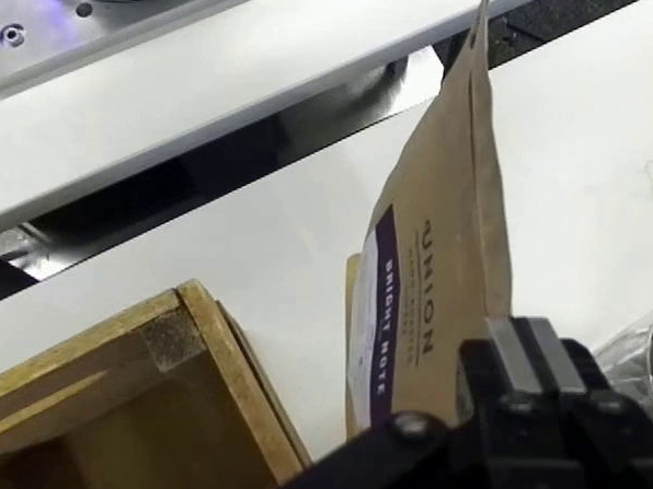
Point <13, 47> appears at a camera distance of 20 inches.
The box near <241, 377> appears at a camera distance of 13 inches.
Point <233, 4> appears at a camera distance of 20 inches.
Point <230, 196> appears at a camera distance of 19 inches.
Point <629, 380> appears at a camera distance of 14 inches.
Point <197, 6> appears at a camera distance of 20 inches.
